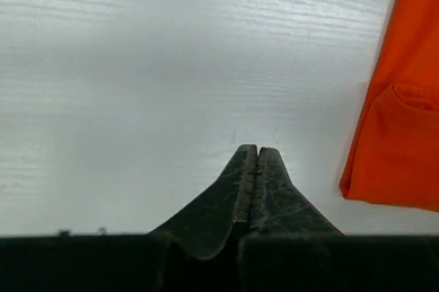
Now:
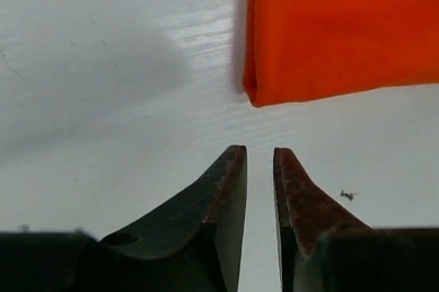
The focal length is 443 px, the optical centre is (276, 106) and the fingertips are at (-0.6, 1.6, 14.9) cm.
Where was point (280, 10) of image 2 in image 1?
[372, 147]
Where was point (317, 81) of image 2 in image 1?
[382, 193]
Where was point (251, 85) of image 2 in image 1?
[345, 186]
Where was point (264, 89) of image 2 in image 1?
[353, 189]
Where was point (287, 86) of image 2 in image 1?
[365, 191]
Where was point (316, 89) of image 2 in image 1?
[380, 198]
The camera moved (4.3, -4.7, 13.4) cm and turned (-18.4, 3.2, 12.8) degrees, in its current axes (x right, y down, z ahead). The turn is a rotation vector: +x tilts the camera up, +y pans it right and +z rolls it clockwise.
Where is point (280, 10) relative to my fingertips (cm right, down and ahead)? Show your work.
Match in image 1: (372, 147)
Lens distortion: small
Without the rotation = (372, 147) rotated by (18.4, -3.2, -12.8) degrees = (339, -16)
Disparity in x = 339 - 280 = 59 px
Pixels from centre = 339 - 276 = 63 px
Depth = (focal length * move right - pixels from centre * move ahead) / disparity = (443 * 4.3 - 63 * 13.4) / 59 = (1904.9 - 844.2) / 59 = 1060.7 / 59 = 18.0 cm
Right of the camera = (x - centre x) * depth / focal length = (280 - 276) * 18.0 / 443 = 0.2 cm
Down from the camera = (y - centre y) * depth / focal length = (10 - 106) * 18.0 / 443 = -3.9 cm
Offset = (right, down, depth) - fingertips = (0.2, -3.9, 18.0) - (-0.6, 1.6, 14.9) = (0.8, -5.5, 3.1) cm
Between the fingers? no
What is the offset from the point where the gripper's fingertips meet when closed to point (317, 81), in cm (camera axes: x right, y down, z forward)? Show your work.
Match in image 1: (382, 193)
Lens distortion: small
Without the rotation = (382, 193) rotated by (18.4, -3.2, -12.8) degrees = (356, 28)
Disparity in y = 28 - 81 = -53 px
Pixels from centre = 28 - 106 = -78 px
Depth = (focal length * move down - pixels from centre * move ahead) / disparity = (443 * (-4.7) - (-78) * 13.4) / (-53) = (-2082.1 - (-1045.2)) / (-53) = -1036.9 / (-53) = 19.6 cm
Right of the camera = (x - centre x) * depth / focal length = (317 - 276) * 19.6 / 443 = 1.8 cm
Down from the camera = (y - centre y) * depth / focal length = (81 - 106) * 19.6 / 443 = -1.1 cm
Offset = (right, down, depth) - fingertips = (1.8, -1.1, 19.6) - (-0.6, 1.6, 14.9) = (2.4, -2.7, 4.7) cm
Between the fingers? no
